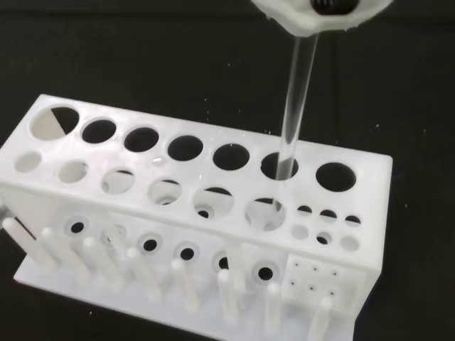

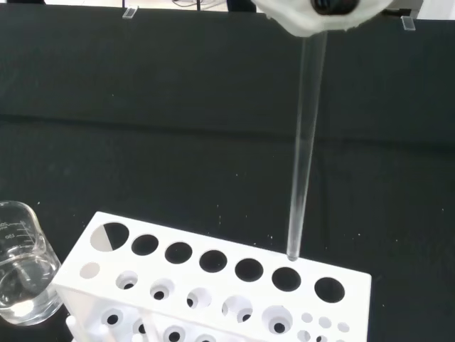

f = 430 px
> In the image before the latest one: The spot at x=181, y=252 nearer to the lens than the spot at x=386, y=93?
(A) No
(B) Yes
(B) Yes
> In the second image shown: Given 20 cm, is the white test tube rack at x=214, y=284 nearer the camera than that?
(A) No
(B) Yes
(A) No
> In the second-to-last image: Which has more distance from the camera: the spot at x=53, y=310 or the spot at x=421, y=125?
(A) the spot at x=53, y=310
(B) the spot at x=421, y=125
(B) the spot at x=421, y=125
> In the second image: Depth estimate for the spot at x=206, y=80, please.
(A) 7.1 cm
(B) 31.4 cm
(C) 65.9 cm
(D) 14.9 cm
(C) 65.9 cm
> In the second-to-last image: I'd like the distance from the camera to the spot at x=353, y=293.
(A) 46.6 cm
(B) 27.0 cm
(B) 27.0 cm
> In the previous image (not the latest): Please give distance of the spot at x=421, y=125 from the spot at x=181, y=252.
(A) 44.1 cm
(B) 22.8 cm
(B) 22.8 cm
